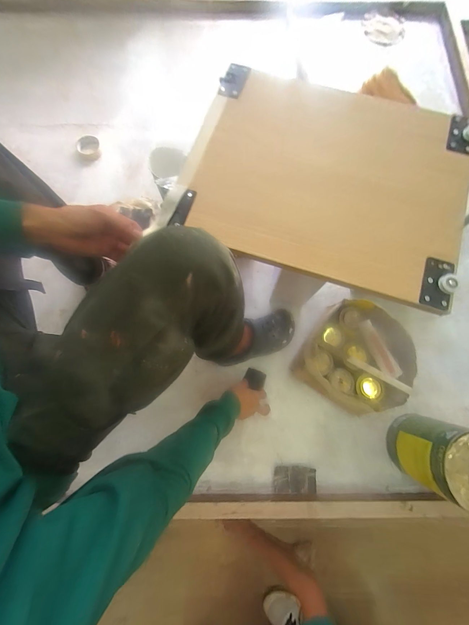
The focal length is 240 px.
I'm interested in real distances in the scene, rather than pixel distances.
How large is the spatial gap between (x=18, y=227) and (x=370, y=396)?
2.470 ft

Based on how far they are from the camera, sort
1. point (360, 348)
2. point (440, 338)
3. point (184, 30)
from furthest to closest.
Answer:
point (184, 30)
point (440, 338)
point (360, 348)

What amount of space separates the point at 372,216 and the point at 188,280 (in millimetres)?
367

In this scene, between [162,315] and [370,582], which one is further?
[370,582]

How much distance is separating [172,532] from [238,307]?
3.514ft

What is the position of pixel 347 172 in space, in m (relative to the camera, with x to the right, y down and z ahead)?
(0.211, -0.260, 0.440)

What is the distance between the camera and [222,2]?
0.96 m

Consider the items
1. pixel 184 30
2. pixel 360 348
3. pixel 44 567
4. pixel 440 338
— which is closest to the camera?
pixel 44 567

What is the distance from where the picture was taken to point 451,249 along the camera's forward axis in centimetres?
39.4

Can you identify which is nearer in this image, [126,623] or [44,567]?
[44,567]

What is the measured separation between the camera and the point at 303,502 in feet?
1.94

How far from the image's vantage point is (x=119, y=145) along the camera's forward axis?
86.7cm

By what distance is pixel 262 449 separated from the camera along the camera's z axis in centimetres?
65.3

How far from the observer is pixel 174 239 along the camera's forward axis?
25.7cm

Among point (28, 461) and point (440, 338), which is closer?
point (28, 461)

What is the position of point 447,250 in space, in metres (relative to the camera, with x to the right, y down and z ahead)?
(0.359, -0.104, 0.395)

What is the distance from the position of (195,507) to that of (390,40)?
6.290 ft

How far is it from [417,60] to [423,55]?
0.03 metres

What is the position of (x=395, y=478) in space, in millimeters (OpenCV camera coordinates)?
(436, 448, 634)

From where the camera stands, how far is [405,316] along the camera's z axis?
745mm

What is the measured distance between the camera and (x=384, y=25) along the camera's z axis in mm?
1037

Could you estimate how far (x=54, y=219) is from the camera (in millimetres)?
333

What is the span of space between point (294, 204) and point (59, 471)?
1.770ft
